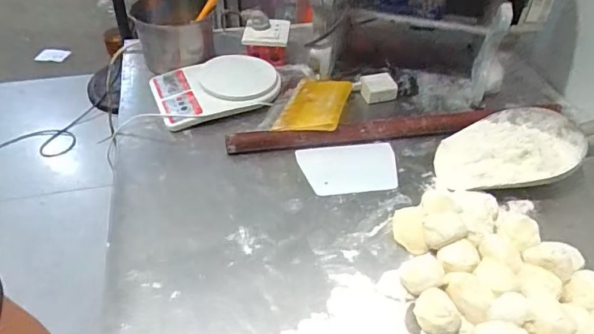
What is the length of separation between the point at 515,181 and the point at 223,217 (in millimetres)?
405

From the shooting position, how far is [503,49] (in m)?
0.73

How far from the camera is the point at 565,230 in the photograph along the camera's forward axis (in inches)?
24.64

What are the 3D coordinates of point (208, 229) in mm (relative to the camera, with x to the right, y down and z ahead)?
(-121, 86, 628)

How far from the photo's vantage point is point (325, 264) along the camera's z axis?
1.890ft

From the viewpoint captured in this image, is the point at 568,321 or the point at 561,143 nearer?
the point at 568,321

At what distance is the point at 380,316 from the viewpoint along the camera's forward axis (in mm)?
530

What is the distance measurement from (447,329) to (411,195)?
22.1 cm

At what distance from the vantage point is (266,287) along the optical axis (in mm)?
551

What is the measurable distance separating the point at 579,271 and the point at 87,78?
6.839 ft

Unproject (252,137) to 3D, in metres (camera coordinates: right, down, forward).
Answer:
(-0.069, -0.047, 0.720)

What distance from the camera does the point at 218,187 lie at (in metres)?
0.68

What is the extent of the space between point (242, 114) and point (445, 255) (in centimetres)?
40.6

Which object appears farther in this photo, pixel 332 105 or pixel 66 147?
pixel 66 147

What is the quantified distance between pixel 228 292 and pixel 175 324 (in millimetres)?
70

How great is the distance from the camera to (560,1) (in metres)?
0.80

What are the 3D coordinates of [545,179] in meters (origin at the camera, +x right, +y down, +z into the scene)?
(0.338, 0.017, 0.625)

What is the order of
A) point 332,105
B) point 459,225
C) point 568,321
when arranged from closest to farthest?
point 568,321 → point 459,225 → point 332,105

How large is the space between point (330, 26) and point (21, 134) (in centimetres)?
168.4

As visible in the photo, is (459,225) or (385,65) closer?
(459,225)

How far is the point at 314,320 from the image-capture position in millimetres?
525

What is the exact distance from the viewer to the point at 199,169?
0.71 m

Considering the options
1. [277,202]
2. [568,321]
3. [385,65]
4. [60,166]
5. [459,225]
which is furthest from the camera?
[60,166]
